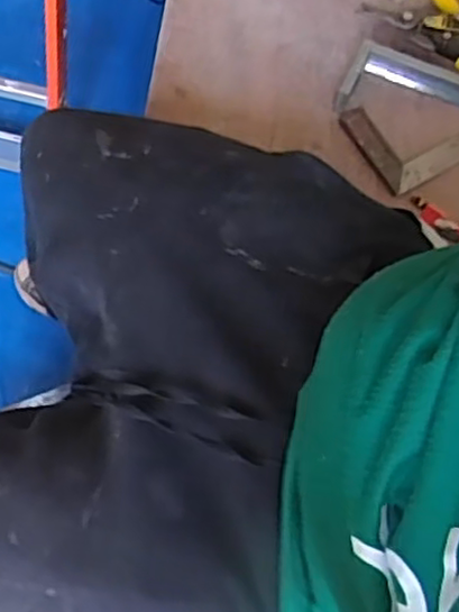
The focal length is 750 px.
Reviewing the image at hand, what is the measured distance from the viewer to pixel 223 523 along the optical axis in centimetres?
51.5

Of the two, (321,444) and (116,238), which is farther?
(116,238)

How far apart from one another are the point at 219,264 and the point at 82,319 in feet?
0.534

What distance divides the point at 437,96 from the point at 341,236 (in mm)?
302

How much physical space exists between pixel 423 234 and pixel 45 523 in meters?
0.365

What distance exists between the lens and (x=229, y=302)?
564 mm

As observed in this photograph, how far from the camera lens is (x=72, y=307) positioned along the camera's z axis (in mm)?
682

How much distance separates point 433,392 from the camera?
1.234 feet

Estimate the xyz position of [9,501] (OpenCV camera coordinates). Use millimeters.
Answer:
(-161, 142, 546)

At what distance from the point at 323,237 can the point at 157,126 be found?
19.1cm

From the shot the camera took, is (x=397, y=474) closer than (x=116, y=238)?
Yes

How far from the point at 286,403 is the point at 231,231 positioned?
151 millimetres

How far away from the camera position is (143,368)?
1.935 ft

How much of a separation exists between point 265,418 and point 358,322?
0.106 meters

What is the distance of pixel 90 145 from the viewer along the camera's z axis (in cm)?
65.0

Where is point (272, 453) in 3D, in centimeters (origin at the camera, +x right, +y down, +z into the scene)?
(2.8, 9.7, 50.4)

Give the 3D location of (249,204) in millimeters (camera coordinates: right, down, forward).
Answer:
(16, -82, 606)

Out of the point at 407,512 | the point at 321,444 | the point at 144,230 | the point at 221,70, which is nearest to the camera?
the point at 407,512

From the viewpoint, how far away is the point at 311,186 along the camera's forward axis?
62.1cm

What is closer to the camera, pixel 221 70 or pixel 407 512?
pixel 407 512

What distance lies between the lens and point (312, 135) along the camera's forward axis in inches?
30.34

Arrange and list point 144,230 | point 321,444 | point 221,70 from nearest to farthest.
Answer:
point 321,444
point 144,230
point 221,70

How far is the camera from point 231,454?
0.517 meters
